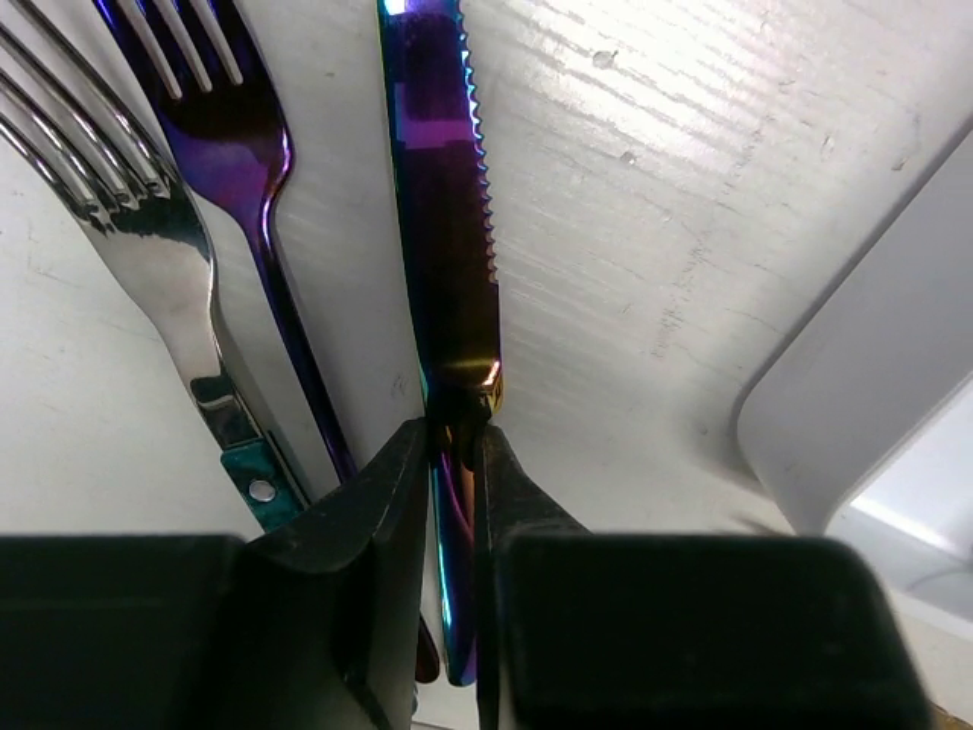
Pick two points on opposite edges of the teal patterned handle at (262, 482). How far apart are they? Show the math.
True size ≈ 1.3 cm
Endpoints: (241, 495), (284, 471)
Size in pixels = √((284 − 241)² + (495 − 471)²) = 49 px
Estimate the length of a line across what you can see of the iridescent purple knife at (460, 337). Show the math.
True size ≈ 1.9 cm
Endpoints: (416, 342), (499, 333)
Size in pixels = √((499 − 416)² + (342 − 333)²) = 83 px
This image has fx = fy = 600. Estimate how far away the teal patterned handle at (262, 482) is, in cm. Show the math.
Depth = focal length × true size / size in pixels = 600 × 1.3 / 49 = 15.9 cm
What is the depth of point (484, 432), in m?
0.134
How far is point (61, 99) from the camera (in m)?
0.113
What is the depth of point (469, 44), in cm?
11.1
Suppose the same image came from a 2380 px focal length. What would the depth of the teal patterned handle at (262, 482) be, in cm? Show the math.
Depth = focal length × true size / size in pixels = 2380 × 1.3 / 49 = 63.1 cm
